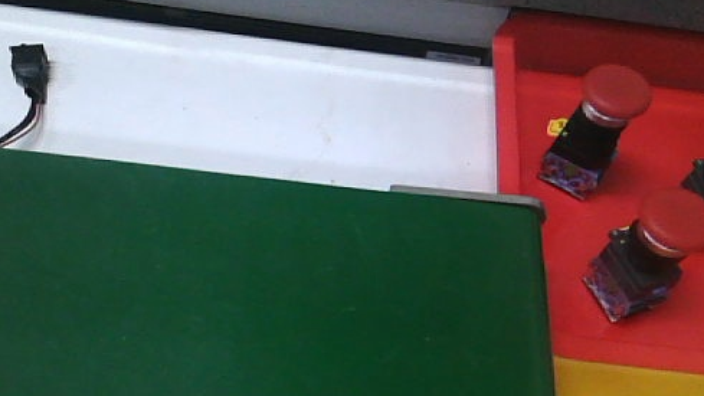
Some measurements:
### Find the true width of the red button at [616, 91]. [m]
0.035 meters

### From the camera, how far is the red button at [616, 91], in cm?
38.4 centimeters

